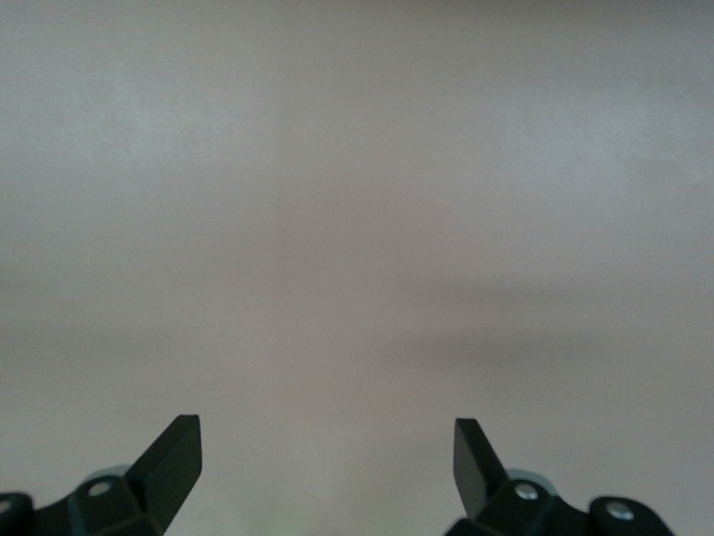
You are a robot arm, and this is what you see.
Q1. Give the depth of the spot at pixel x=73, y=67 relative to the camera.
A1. approx. 514 millimeters

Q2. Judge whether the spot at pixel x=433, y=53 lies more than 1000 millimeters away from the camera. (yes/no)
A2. no

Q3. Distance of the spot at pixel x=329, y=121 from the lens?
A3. approx. 544 millimeters

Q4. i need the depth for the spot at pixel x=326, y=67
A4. approx. 531 millimeters

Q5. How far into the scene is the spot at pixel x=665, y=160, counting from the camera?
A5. approx. 578 millimeters

